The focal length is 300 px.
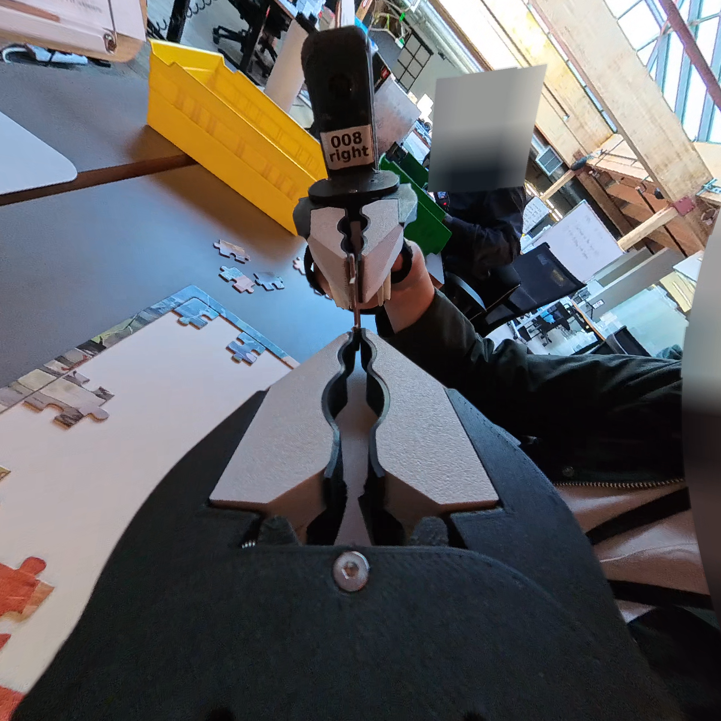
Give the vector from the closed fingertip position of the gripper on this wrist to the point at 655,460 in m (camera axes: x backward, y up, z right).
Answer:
(-0.166, -0.120, 0.312)

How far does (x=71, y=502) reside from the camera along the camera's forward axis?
18.4 cm

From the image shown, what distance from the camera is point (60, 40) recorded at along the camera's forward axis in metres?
0.214

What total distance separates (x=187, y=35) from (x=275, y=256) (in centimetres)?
414.3

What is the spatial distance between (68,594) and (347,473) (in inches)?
8.46

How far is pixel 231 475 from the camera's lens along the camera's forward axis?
2.76 inches

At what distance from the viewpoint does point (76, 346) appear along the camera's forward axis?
0.763 ft

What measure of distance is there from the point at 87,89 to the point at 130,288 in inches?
14.52

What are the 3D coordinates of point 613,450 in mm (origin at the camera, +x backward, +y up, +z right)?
(-351, -105, 293)

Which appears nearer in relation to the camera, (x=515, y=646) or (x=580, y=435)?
(x=515, y=646)

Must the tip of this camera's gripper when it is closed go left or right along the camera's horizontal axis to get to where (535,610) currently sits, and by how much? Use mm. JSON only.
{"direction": "right", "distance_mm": 27}

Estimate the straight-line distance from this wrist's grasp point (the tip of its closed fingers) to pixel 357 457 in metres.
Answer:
0.228

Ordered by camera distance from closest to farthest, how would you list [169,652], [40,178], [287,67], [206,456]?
[169,652] → [206,456] → [40,178] → [287,67]

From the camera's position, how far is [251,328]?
1.157 feet

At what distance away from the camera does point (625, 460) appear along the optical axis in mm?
338

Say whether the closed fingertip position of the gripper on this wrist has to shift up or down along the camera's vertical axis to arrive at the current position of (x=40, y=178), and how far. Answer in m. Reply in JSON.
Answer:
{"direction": "up", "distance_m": 0.162}

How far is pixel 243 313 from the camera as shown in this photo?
14.26 inches

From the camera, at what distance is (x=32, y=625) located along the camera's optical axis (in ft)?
0.495

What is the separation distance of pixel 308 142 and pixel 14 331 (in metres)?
0.592

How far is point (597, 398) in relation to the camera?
0.369m

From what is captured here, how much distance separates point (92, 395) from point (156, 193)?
0.296m

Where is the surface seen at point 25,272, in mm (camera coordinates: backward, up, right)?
(-240, 70, -266)

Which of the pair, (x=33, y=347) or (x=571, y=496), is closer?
(x=33, y=347)

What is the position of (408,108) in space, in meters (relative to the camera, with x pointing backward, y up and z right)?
(-1.343, 1.120, 0.211)

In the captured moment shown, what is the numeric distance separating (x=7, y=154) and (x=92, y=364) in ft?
0.791

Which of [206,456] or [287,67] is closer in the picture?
[206,456]

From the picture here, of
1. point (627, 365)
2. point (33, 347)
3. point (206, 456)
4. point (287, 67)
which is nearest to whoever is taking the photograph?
point (206, 456)
